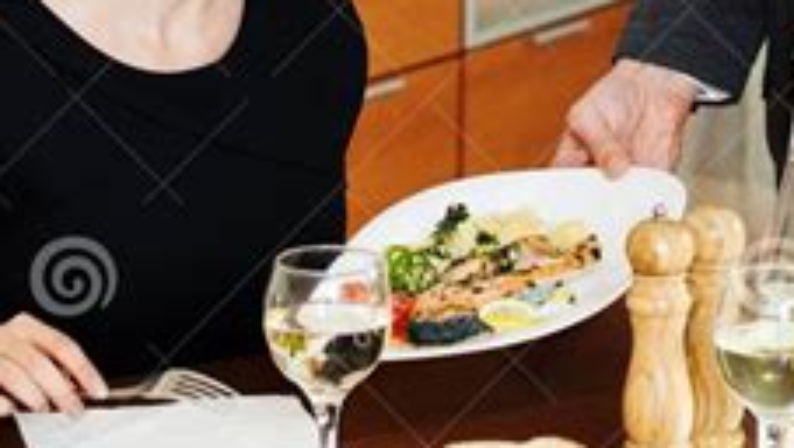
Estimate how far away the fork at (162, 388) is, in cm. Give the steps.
Opposite edges: (85, 407), (238, 391)
True span ~ 9.9 cm
Span in the image = sqrt((238 - 85)**2 + (407 - 391)**2) = 154 px
Focal length ~ 3110 px
Distance = focal length * true span / span in the image = 3110 * 9.9 / 154 = 199.9 cm
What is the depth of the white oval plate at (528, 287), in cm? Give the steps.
Opposite edges: (366, 249), (677, 178)
True span ~ 22.7 cm
Span in the image = sqrt((677 - 366)**2 + (249 - 178)**2) = 319 px
Distance = focal length * true span / span in the image = 3110 * 22.7 / 319 = 221.3 cm
